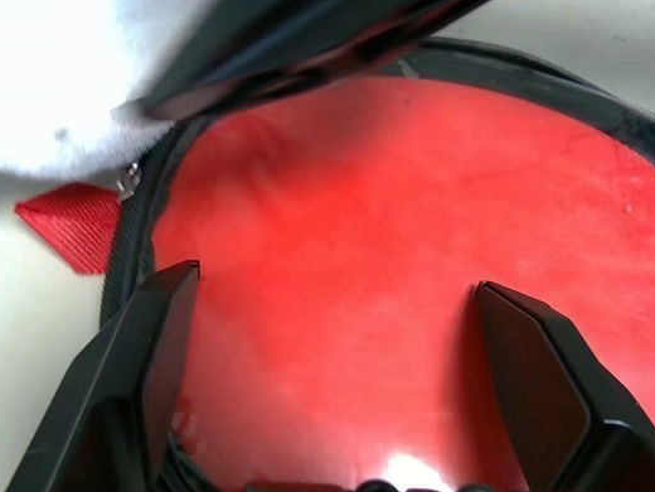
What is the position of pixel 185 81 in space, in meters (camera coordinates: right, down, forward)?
(-0.029, -0.034, 0.102)

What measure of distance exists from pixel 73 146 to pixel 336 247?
0.257 ft

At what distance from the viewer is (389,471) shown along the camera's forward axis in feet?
0.408

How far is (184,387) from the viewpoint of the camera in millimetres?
126

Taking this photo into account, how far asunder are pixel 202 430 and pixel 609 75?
199 mm

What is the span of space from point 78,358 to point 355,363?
7.6 cm

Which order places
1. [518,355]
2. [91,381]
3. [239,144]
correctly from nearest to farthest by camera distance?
1. [91,381]
2. [518,355]
3. [239,144]

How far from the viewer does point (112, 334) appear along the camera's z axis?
8.7 centimetres

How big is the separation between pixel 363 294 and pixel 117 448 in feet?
0.273

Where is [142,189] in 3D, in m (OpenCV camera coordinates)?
(-0.055, -0.017, 0.144)

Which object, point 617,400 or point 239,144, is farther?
point 239,144

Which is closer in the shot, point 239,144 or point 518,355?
point 518,355

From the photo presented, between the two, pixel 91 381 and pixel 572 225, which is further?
pixel 572 225

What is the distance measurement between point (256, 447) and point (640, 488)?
82 millimetres

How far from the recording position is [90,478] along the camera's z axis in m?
0.069

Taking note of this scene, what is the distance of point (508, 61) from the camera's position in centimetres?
18.9

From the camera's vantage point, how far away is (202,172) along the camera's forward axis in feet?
0.500

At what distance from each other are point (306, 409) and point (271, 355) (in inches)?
0.67

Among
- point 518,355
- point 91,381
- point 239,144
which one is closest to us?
point 91,381

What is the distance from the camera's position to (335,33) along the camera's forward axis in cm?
9.7

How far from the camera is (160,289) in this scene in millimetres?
102

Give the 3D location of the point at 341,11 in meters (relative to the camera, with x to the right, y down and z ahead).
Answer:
(0.003, -0.043, 0.094)

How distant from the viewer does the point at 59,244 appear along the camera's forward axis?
133 millimetres
